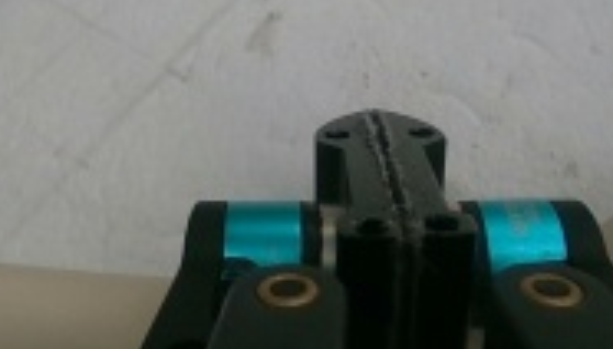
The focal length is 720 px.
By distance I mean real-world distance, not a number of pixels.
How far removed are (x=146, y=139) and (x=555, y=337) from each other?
0.273 feet

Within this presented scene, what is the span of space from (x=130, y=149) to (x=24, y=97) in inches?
0.96

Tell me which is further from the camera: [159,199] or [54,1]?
[54,1]

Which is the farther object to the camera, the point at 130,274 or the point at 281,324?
the point at 130,274

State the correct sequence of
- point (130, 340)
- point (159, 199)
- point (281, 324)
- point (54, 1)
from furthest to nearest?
point (54, 1) → point (159, 199) → point (130, 340) → point (281, 324)

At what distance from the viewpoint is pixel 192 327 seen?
0.242ft

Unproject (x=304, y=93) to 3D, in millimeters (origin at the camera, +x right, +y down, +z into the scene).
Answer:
(0, -15, 129)

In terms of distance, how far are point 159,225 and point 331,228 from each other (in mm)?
45

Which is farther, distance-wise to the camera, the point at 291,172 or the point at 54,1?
the point at 54,1

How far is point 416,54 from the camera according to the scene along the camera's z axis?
132 millimetres

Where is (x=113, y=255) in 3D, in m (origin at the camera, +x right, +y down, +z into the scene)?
(-0.031, 0.013, 0.116)

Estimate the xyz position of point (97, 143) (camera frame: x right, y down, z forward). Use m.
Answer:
(-0.037, -0.006, 0.126)

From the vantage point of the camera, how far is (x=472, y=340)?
80 millimetres

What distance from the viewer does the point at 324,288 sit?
0.229ft

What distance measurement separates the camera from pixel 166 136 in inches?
4.96

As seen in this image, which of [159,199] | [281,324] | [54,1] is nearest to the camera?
[281,324]

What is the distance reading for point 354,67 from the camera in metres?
0.13

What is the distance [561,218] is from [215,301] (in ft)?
0.13

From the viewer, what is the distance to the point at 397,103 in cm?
12.7

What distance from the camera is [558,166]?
120 mm

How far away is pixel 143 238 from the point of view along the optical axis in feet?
0.38
